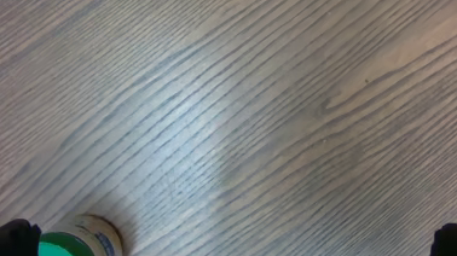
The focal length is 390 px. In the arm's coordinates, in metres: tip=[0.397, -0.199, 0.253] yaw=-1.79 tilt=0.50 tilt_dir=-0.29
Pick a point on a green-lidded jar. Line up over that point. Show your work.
Green-lidded jar: pixel (81, 246)
Where the gripper would land: (235, 158)
Gap right in the image: about -0.109 m
Gap up in the image: about -0.057 m
Image right, in the arm's axes = (cos(yaw), sin(yaw)) = (cos(-1.79), sin(-1.79)) = (-0.217, -0.976)
Image up, in the arm's axes = (-sin(yaw), cos(yaw)) = (0.976, -0.217)
Move = gap right * image right + gap up * image up = -0.109 * (-0.217, -0.976) + (-0.057) * (0.976, -0.217) = (-0.032, 0.119) m
Goal = tip + move = (0.397, -0.199) + (-0.032, 0.119) = (0.365, -0.080) m
Distance to move = sqrt((-0.032)^2 + 0.119^2) = 0.123 m
Lined up to begin with (within 0.02 m)? 0.123 >= 0.02, so no
